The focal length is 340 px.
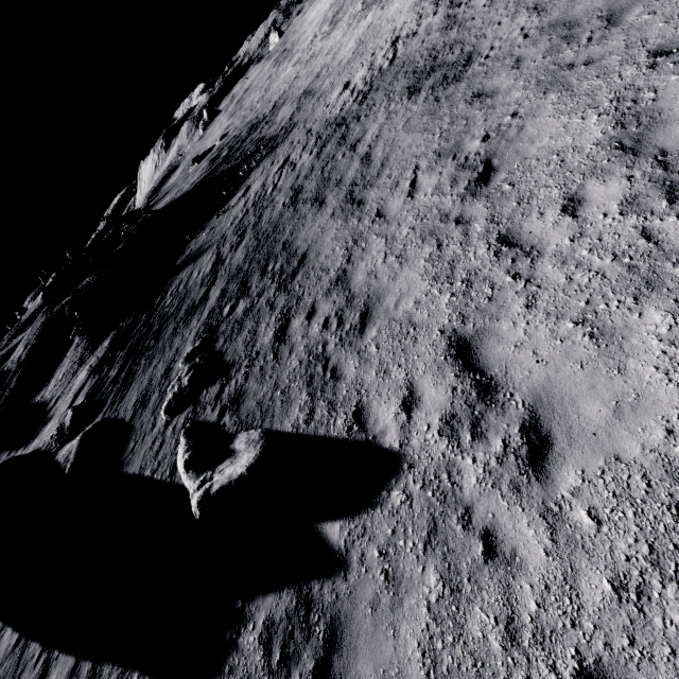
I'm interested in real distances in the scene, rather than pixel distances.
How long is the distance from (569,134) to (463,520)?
6980 millimetres

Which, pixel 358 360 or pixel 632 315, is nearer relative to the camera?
pixel 632 315

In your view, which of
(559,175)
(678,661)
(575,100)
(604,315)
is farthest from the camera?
(575,100)

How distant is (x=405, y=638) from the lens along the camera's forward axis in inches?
158

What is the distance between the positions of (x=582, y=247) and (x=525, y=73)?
6013 mm

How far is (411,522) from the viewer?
4.66 meters

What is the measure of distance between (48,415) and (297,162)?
18589mm

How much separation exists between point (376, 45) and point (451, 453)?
75.4 feet

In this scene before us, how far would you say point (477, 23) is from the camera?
1139cm

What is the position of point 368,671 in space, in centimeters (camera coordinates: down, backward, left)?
(397, -407, -35)

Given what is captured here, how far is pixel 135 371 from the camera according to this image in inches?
574

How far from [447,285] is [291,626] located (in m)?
6.04

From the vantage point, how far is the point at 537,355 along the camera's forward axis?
4.69m

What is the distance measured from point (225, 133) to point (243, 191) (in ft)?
167

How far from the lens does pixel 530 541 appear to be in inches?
147

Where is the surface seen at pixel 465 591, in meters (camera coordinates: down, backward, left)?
(2.89, -3.89, -1.44)

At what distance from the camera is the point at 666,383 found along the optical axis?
3650 millimetres

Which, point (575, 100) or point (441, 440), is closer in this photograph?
point (441, 440)

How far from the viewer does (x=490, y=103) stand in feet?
28.0

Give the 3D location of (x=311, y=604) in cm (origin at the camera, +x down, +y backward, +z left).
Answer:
(384, -493, 41)

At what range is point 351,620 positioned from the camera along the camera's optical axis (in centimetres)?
448

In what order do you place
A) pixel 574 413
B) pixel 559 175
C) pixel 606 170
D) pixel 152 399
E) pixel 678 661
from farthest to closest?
pixel 152 399
pixel 559 175
pixel 606 170
pixel 574 413
pixel 678 661
